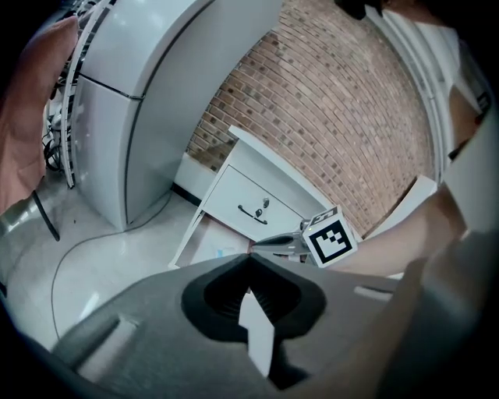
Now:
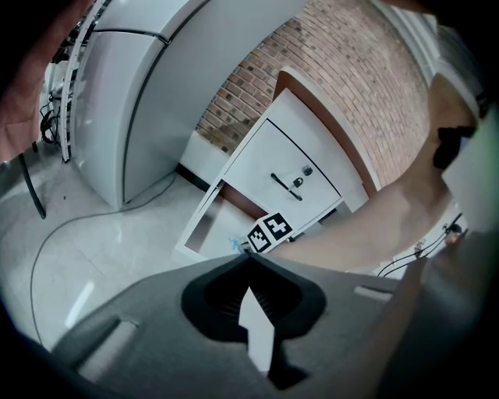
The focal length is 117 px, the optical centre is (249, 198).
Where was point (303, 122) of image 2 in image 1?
[258, 165]
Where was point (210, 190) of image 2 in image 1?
[196, 215]
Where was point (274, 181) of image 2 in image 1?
[241, 211]
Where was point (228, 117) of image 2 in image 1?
[214, 139]
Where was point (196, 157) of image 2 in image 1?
[187, 176]
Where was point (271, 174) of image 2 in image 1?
[239, 206]
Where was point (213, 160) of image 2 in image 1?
[203, 179]
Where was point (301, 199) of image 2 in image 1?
[266, 223]
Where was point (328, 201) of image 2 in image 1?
[292, 222]
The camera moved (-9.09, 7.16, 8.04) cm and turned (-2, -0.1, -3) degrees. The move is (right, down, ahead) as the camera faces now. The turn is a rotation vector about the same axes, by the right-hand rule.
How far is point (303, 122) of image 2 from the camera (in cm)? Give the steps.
In image 1: (258, 165)
Lens distortion: too large to triangulate
Estimated depth ~ 22.3 cm
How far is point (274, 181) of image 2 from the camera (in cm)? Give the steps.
In image 1: (241, 211)
Lens distortion: small
Corrected for the turn = (241, 211) rotated by (2, 0.1, 3) degrees = (241, 206)
Shift in x = 241 - 274 = -33 px
Pixels from centre = 241 - 249 = -8 px
Depth = (focal length * move right - pixels from centre * move ahead) / shift = (117 * (-9.09) - (-8) * 8.04) / (-33) = (-1063.53 - (-64.32)) / (-33) = -999.21 / (-33) = 30.3 cm
